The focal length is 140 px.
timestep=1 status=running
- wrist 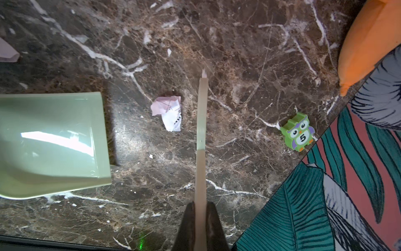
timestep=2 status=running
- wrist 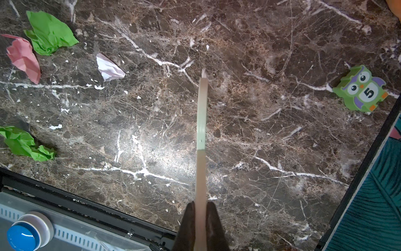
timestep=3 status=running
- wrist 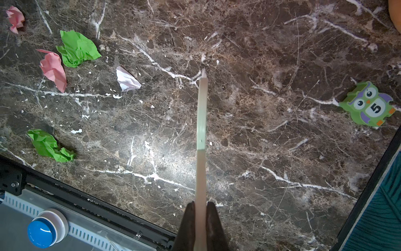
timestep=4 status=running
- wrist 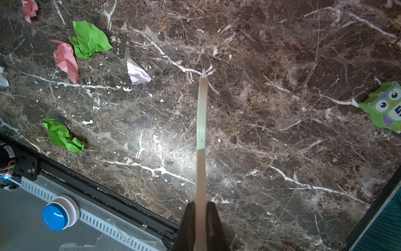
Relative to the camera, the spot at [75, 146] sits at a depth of 34.5 cm.
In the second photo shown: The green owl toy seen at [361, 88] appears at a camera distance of 24.0 cm.
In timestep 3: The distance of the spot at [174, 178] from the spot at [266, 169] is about 20.3 cm.
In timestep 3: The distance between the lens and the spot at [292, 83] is 27.2 cm.
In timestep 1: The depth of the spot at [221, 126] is 25.4 cm.
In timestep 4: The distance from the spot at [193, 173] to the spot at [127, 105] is 21.1 cm.
